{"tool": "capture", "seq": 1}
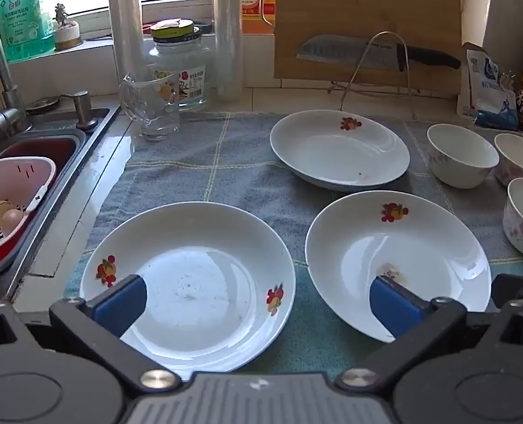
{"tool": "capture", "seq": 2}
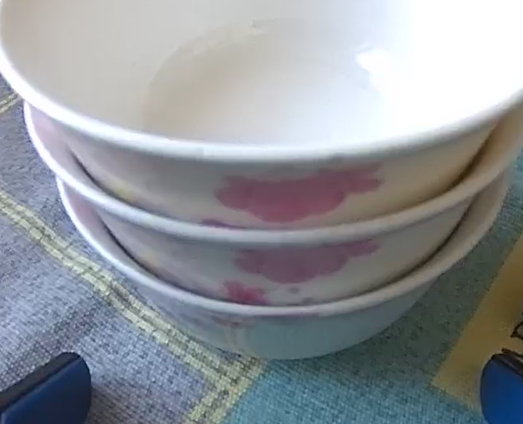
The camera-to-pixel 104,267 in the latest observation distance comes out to 18 cm.
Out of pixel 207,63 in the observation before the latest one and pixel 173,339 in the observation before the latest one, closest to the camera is pixel 173,339 in the observation before the latest one.
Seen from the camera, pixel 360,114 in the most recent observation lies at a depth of 16 cm.
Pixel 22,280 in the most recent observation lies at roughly 18 cm from the camera.
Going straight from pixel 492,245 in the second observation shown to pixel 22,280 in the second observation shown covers 15 cm.
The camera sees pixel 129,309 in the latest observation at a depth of 17 cm.
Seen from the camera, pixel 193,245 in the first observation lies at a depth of 33 cm.
